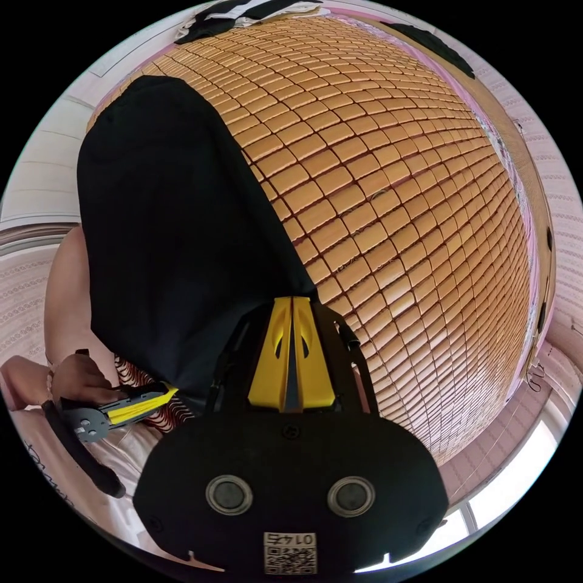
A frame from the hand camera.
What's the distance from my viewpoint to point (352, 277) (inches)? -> 7.1 in
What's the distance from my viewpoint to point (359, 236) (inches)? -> 6.7 in
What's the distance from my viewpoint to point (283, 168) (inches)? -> 5.9 in
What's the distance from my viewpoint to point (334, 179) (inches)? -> 6.1 in
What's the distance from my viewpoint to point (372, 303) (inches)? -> 7.4 in
